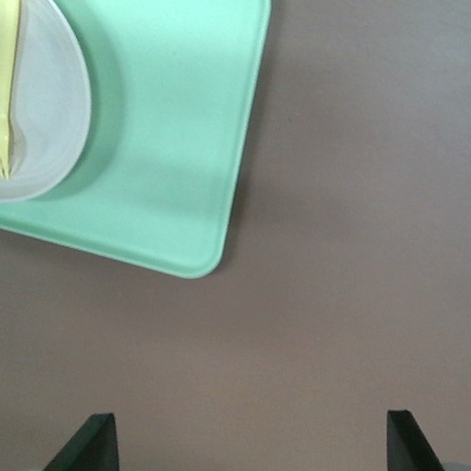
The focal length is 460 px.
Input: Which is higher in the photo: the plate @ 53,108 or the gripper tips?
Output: The plate @ 53,108
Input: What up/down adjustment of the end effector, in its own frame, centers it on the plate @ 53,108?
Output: Up by 6.1 inches
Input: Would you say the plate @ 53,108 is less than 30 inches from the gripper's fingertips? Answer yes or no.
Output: Yes
